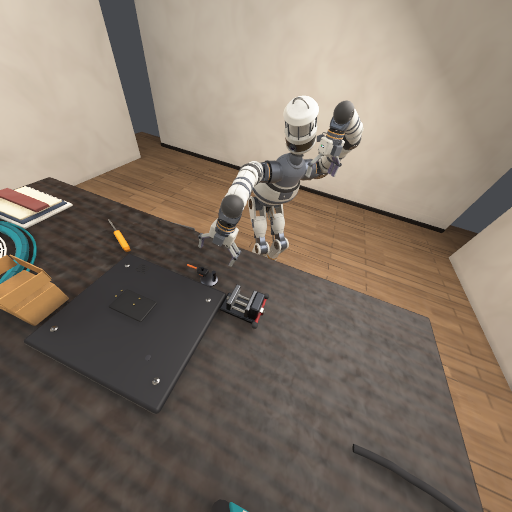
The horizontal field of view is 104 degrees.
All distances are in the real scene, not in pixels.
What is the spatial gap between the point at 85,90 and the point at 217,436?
3260 mm

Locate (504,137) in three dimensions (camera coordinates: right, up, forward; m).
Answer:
(2.517, 1.200, 2.009)

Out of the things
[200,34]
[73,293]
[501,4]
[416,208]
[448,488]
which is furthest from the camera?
[416,208]

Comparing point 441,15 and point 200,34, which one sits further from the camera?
point 200,34

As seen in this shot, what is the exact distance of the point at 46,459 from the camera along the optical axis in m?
0.442

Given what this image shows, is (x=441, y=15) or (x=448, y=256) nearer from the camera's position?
(x=441, y=15)

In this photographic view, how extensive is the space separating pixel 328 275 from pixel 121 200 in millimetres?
2428

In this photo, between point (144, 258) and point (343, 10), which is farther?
point (343, 10)

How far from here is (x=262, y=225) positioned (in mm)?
1422

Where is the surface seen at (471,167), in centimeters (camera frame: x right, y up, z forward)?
(243.6, 100.1, 224.2)

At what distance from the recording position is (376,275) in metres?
2.033

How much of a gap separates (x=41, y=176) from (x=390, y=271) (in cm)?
375.9

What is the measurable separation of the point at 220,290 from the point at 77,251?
625 millimetres

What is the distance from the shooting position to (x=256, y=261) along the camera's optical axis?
0.933m

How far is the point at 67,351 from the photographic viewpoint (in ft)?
1.853

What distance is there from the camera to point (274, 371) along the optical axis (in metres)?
0.626

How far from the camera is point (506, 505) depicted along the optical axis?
3.358 ft

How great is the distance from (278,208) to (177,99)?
2.668 metres

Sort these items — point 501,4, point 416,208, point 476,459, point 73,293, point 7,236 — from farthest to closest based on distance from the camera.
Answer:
point 416,208 > point 501,4 > point 476,459 > point 7,236 > point 73,293

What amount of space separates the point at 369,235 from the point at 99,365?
9.042 feet

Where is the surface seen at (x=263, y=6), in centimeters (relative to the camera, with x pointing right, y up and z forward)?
(7.6, 251.9, 200.2)

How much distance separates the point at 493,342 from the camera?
5.383ft

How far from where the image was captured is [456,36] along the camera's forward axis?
1.726 m
